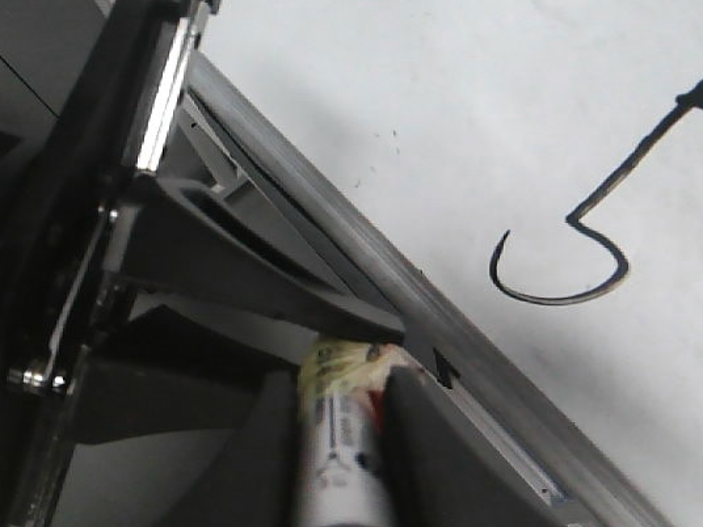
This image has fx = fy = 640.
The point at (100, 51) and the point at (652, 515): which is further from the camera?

The point at (652, 515).

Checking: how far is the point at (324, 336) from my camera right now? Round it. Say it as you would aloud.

Fifteen centimetres.

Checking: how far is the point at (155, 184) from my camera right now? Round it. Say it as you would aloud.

Fourteen centimetres.

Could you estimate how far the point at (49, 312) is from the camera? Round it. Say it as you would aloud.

Fourteen centimetres.

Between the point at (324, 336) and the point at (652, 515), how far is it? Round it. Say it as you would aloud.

Fifteen centimetres.

